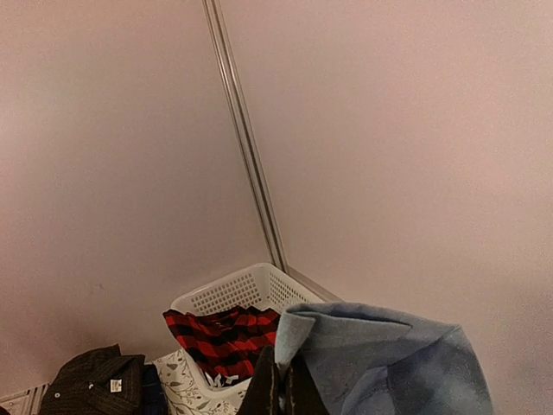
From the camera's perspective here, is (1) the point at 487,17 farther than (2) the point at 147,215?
No

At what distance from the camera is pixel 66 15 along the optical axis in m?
0.428

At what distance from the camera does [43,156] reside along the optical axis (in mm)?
469

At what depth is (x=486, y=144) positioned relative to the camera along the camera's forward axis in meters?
0.227

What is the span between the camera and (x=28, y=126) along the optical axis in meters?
0.439

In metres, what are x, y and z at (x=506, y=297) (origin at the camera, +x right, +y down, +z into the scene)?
(0.250, 0.100, 0.245)

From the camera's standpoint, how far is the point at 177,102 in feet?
1.954

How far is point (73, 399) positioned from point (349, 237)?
23.16 inches

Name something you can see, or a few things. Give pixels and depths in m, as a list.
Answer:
- black pinstriped shirt [93, 382]: 0.409 m

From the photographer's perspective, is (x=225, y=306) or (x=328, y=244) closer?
(x=328, y=244)

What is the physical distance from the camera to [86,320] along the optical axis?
22.04 inches

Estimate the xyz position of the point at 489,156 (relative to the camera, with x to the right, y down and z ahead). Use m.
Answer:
(0.201, -0.047, 0.229)

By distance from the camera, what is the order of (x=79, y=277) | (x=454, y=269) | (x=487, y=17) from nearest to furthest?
1. (x=487, y=17)
2. (x=454, y=269)
3. (x=79, y=277)

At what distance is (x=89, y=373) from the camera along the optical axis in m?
0.435

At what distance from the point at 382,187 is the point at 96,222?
56.0 cm

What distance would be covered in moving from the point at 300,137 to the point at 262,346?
40.3cm

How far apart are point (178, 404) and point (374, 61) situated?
0.649m

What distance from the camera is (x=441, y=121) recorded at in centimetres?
26.5
